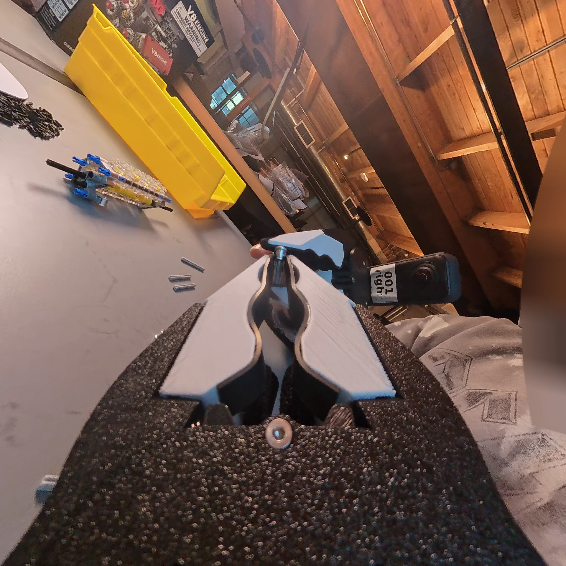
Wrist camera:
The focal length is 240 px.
Find the depth of the spot at (82,139).

In this image, the depth of the spot at (82,139) is roughly 29 centimeters.

What's the distance from my viewpoint to the spot at (83,111)?

The spot at (83,111) appears at a camera distance of 34 centimeters.

The spot at (474,290) and the spot at (283,400): which of them is farther from the lens?

Of the pair the spot at (474,290) and the spot at (283,400), the one farther out is the spot at (474,290).

Which one is deeper in the image, the spot at (104,122) or the spot at (449,200)?

Of the spot at (449,200) and the spot at (104,122), the one sitting further away is the spot at (449,200).

Guess how far the spot at (478,11) is from the lens.

From the viewpoint of this photo, the spot at (478,11) is 196 centimeters away.

